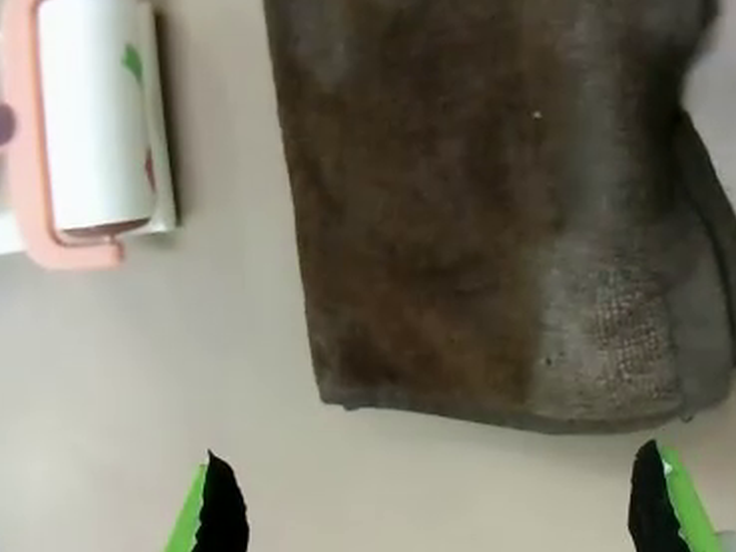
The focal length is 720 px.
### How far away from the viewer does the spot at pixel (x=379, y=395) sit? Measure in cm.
26.2 cm

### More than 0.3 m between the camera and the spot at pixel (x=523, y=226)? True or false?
false

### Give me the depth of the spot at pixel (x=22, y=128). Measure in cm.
30.2 cm

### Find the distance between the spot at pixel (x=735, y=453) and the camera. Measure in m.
0.194 m

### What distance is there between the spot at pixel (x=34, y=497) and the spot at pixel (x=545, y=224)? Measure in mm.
508 mm

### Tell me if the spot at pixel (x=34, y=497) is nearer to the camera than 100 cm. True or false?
true

